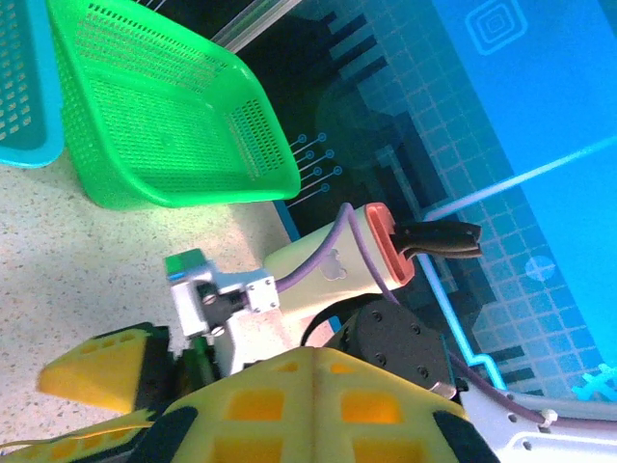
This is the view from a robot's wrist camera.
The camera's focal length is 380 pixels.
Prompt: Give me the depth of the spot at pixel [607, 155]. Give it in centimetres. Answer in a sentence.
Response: The z-distance from the camera to the spot at pixel [607, 155] is 56.4 centimetres.

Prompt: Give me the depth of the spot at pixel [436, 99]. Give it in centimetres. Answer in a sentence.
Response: The z-distance from the camera to the spot at pixel [436, 99] is 65.0 centimetres.

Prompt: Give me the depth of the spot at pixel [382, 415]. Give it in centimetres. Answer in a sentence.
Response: The z-distance from the camera to the spot at pixel [382, 415] is 7.1 centimetres.

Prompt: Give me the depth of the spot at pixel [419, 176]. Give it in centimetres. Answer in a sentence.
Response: The z-distance from the camera to the spot at pixel [419, 176] is 68.2 centimetres.

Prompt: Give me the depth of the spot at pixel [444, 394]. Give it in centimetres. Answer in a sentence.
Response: The z-distance from the camera to the spot at pixel [444, 394] is 20.2 centimetres.

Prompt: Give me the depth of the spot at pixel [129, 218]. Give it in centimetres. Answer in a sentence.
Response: The z-distance from the camera to the spot at pixel [129, 218] is 44.0 centimetres.

